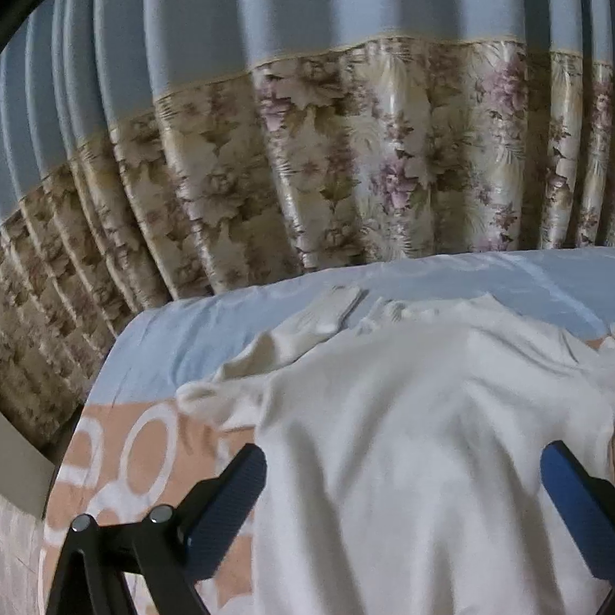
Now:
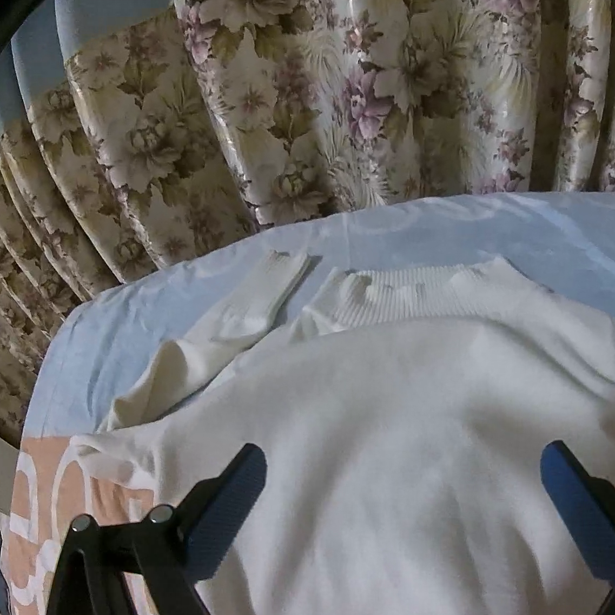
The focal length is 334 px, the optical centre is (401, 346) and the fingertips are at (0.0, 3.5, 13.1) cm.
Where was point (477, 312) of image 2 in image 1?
[472, 324]
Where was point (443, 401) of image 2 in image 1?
[450, 376]
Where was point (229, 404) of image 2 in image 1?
[317, 369]
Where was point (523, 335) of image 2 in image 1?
[500, 337]
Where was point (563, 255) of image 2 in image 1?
[533, 292]
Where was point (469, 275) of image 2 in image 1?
[467, 304]
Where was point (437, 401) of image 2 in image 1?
[445, 376]
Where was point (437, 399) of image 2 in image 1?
[446, 374]
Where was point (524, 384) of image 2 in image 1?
[502, 364]
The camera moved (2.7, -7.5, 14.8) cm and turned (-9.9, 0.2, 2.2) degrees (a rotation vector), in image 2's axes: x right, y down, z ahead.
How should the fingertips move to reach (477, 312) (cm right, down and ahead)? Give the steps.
Same point in image 1: (472, 324)
Lens distortion: small
With the camera's turn undone = (472, 324) rotated by (9.9, -0.2, -2.2) degrees = (471, 262)
Parallax in y = 262 - 312 = -50 px
Pixels from centre = 262 - 346 = -84 px
Depth = (focal length × move down - pixels from centre × move ahead) / parallax = (334 × (-7.5) - (-84) × 14.8) / (-50) = (-2505 - (-1243.2)) / (-50) = -1261.8 / (-50) = 25.2 cm
Right of the camera ≈ 5.9 cm
Down from the camera ≈ -2.6 cm
From the fingertips = (right, down, depth) - fingertips = (5.9, -2.6, 25.2) - (0.0, 3.5, 13.1) = (5.9, -6.1, 12.1) cm
Between the fingers? no
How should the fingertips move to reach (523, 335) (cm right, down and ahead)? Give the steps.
Same point in image 1: (500, 337)
Lens distortion: small
With the camera's turn undone = (500, 337) rotated by (9.9, -0.2, -2.2) degrees = (499, 275)
Parallax in y = 275 - 335 = -60 px
Pixels from centre = 275 - 346 = -71 px
Depth = (focal length × move down - pixels from centre × move ahead) / parallax = (334 × (-7.5) - (-71) × 14.8) / (-60) = (-2505 - (-1050.8)) / (-60) = -1454.2 / (-60) = 24.2 cm
Right of the camera ≈ 9.3 cm
Down from the camera ≈ -0.9 cm
From the fingertips = (right, down, depth) - fingertips = (9.3, -0.9, 24.2) - (0.0, 3.5, 13.1) = (9.3, -4.4, 11.1) cm
Between the fingers? no
